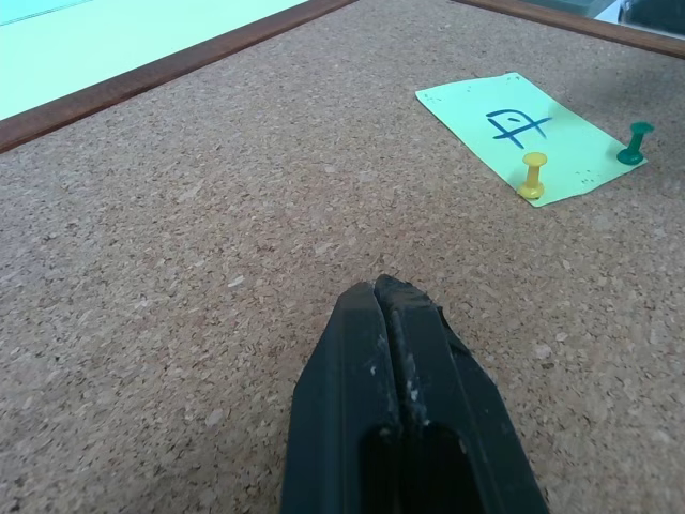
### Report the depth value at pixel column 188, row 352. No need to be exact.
about 97 millimeters

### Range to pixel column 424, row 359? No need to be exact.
about 66 millimeters

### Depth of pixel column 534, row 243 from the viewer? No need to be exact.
about 121 millimeters

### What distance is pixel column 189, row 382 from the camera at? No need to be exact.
about 93 millimeters

